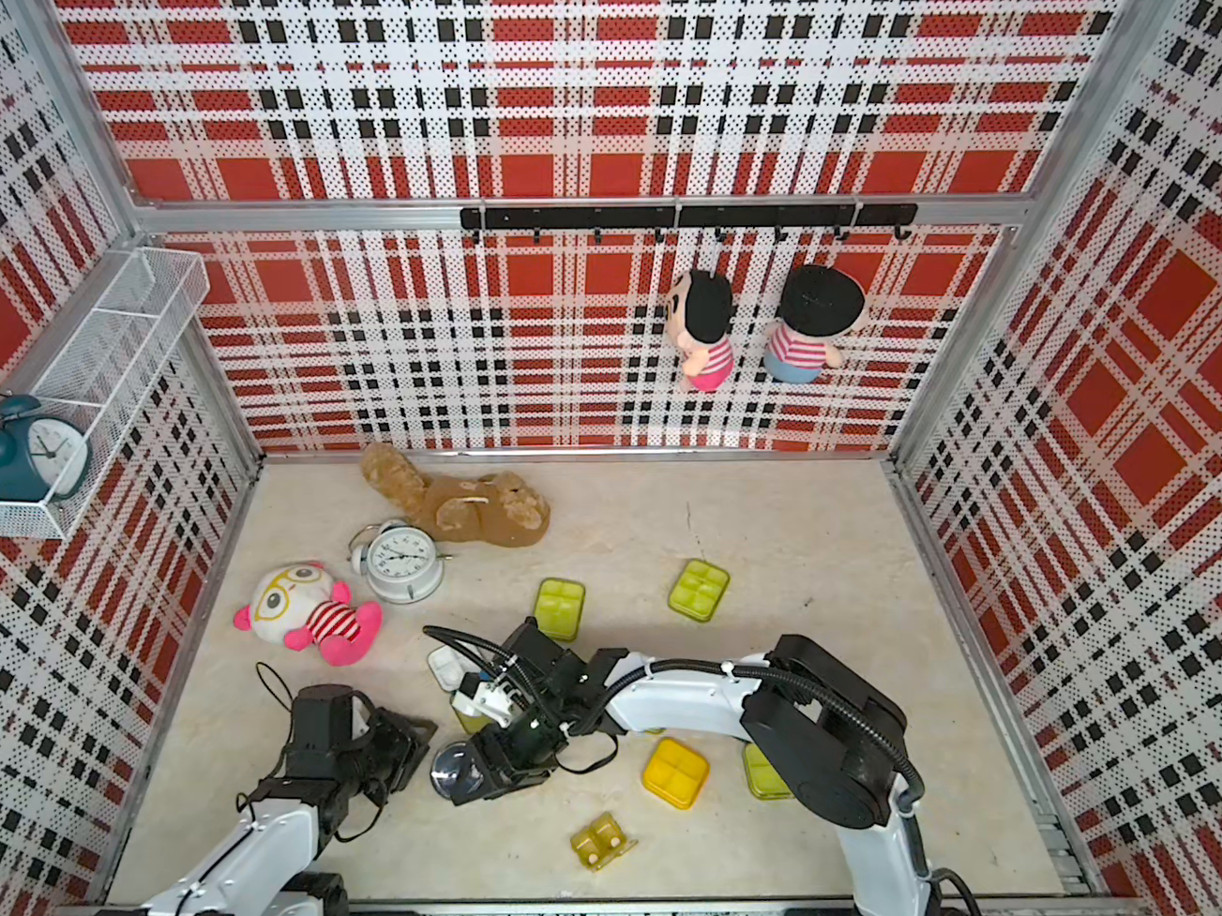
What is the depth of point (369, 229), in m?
0.950
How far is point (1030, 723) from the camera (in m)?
0.963
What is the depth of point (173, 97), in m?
0.820
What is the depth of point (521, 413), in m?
1.247
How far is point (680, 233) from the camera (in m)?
0.964
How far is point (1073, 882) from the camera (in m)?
0.818
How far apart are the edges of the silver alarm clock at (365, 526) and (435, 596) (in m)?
0.162
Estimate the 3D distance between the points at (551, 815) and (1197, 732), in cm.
69.7
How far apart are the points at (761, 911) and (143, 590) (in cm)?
90.0
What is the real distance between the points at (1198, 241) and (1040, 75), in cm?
27.3
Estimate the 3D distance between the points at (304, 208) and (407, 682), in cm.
65.7
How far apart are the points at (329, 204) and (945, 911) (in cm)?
114.1
